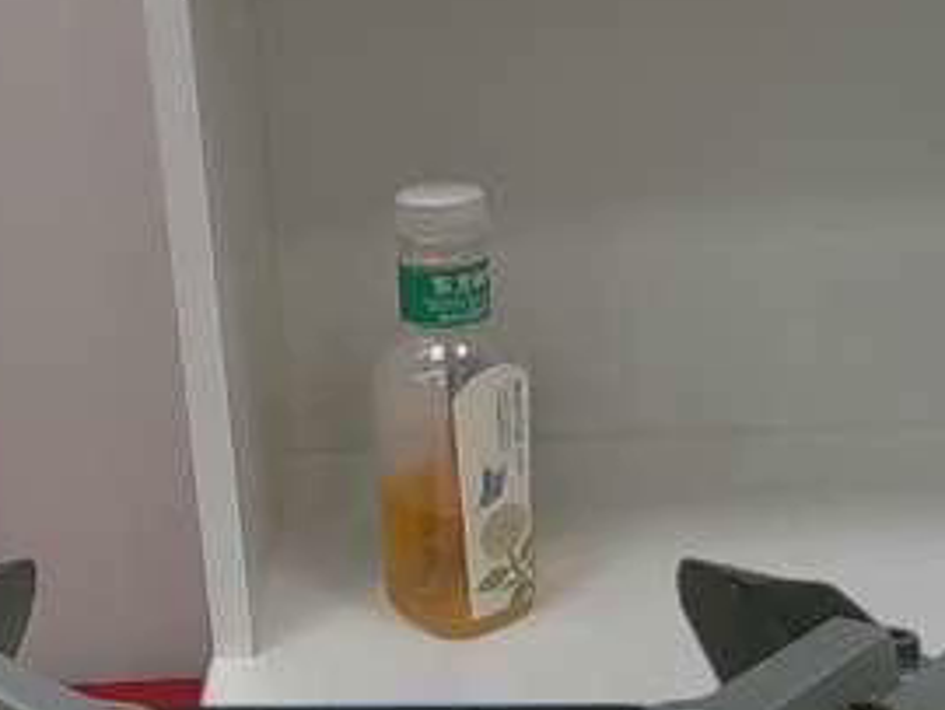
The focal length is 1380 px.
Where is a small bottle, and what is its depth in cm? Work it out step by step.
Location: (449, 400)
Opposite edges: (443, 182), (460, 633)
Apparent size = √((460 − 443)² + (633 − 182)²) = 451 px
Actual size ≈ 20.0 cm
Depth = focal length × actual size / apparent size = 1380 × 20.0 / 451 = 61.2 cm
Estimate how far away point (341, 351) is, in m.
0.81
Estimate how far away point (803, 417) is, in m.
0.80
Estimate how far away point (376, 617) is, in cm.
63.6
